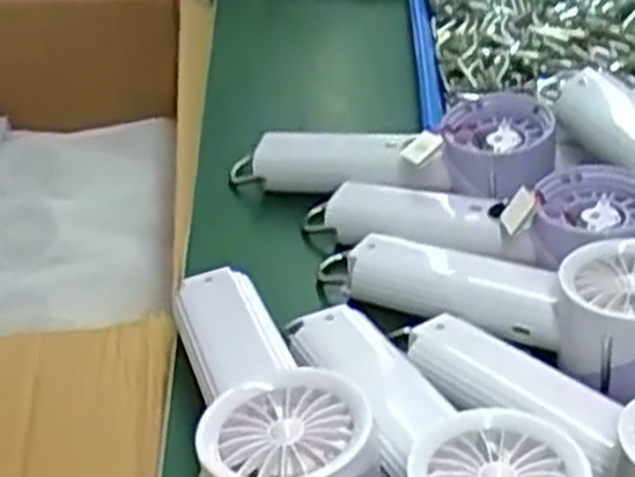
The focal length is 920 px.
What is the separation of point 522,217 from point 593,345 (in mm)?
90

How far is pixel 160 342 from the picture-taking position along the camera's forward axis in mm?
486

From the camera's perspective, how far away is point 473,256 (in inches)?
18.19

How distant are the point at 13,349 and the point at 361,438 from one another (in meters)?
0.24

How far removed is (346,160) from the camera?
1.800ft

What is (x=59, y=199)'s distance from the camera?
821mm

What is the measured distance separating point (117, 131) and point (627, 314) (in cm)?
60.0

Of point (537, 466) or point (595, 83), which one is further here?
point (595, 83)

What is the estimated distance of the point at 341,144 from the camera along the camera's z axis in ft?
1.82

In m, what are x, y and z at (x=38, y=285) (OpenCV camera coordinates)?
(-0.215, 0.036, 0.732)

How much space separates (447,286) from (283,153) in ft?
0.46

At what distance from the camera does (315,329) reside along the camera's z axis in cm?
43.5

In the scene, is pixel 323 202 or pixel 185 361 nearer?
pixel 185 361

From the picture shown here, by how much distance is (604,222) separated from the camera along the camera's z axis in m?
0.45

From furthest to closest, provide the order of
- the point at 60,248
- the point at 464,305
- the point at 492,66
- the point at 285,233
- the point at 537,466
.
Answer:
the point at 60,248
the point at 492,66
the point at 285,233
the point at 464,305
the point at 537,466

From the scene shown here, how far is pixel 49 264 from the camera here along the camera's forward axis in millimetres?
738

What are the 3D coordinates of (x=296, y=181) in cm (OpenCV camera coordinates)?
(-1.2, -3.5, 56.2)

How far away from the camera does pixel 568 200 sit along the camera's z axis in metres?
0.47

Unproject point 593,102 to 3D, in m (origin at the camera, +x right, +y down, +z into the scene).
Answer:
(0.151, -0.075, 0.499)

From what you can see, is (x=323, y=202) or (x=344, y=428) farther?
(x=323, y=202)

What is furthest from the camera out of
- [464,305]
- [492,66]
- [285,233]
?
[492,66]

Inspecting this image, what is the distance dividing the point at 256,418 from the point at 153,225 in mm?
514

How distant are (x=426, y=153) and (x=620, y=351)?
0.550 ft
